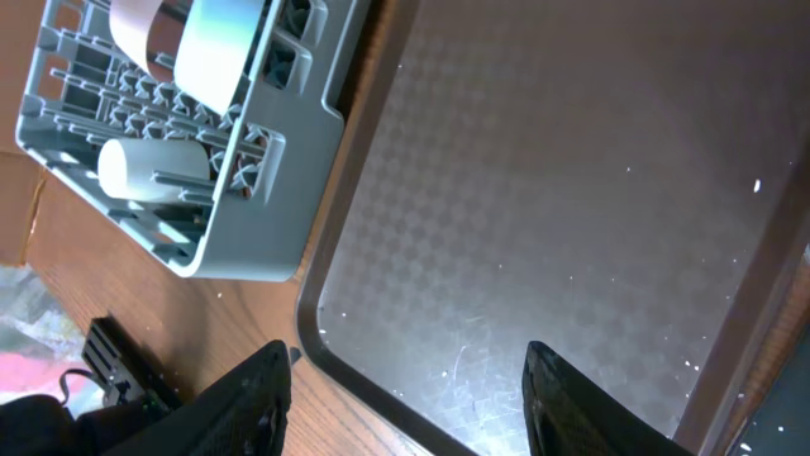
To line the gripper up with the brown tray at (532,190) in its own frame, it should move 88 millimeters to the right and 24 millimeters down.
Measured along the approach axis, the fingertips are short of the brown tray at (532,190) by 195 millimeters.
